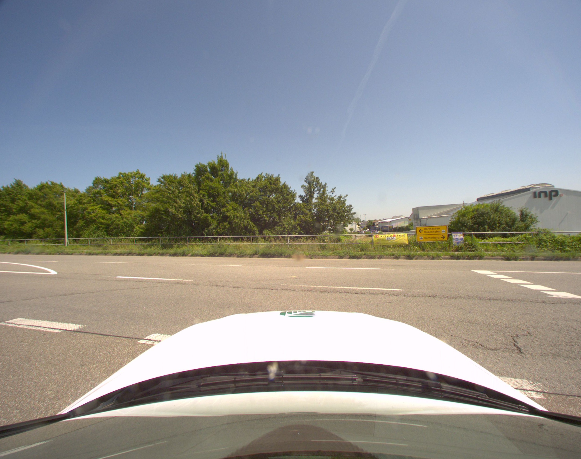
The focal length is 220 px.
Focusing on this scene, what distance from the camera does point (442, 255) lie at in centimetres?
1129

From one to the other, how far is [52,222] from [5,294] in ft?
104

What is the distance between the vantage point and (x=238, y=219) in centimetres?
1892

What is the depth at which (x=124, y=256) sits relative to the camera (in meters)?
15.9

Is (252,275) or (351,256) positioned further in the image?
(351,256)

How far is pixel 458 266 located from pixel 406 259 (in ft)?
9.25

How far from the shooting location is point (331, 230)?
19.6m

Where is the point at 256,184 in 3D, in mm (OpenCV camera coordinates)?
(-3726, -4199, 21236)

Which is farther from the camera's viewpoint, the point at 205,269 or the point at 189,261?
the point at 189,261

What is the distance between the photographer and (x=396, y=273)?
7.51 m

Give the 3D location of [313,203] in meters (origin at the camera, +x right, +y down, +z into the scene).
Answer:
(1.69, -2.17, 19.26)

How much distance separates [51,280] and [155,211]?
15.4 meters

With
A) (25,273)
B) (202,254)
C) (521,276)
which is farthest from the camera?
(202,254)

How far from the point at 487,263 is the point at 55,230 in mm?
44212

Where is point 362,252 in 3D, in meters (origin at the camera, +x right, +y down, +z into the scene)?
(3.84, 1.33, 12.35)

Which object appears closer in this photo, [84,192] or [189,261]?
[189,261]

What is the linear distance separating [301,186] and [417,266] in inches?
531

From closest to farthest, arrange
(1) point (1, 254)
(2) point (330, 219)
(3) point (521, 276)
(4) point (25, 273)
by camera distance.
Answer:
1. (3) point (521, 276)
2. (4) point (25, 273)
3. (2) point (330, 219)
4. (1) point (1, 254)

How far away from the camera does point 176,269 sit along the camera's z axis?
29.7 feet

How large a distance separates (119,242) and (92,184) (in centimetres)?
1143

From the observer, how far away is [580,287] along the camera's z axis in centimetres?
525

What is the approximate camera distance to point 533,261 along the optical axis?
9.98 meters

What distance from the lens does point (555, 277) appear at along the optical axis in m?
6.51
